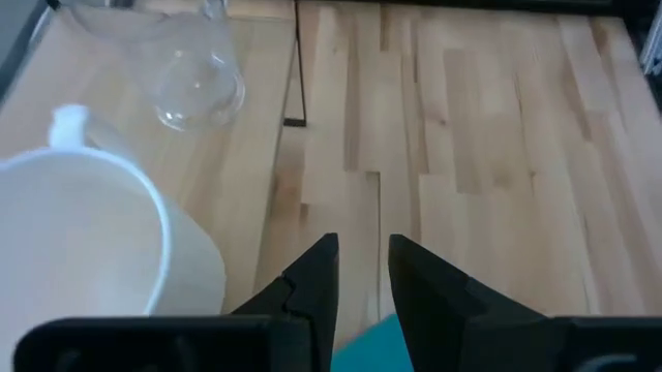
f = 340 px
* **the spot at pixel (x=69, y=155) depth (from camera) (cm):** 12.3
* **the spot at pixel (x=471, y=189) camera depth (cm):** 38.4
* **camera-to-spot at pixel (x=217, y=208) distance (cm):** 21.0
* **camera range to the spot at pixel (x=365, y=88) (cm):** 43.9
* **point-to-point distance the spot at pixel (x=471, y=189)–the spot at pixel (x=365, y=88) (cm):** 18.5
